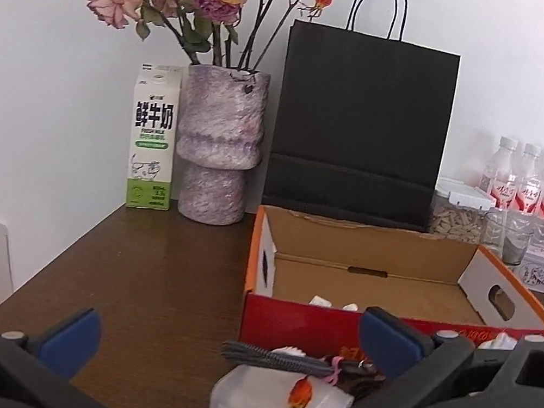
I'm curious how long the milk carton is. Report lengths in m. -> 0.229
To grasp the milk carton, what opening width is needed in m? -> 0.069
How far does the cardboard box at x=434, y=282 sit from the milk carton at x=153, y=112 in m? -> 0.488
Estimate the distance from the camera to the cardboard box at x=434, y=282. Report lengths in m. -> 0.524
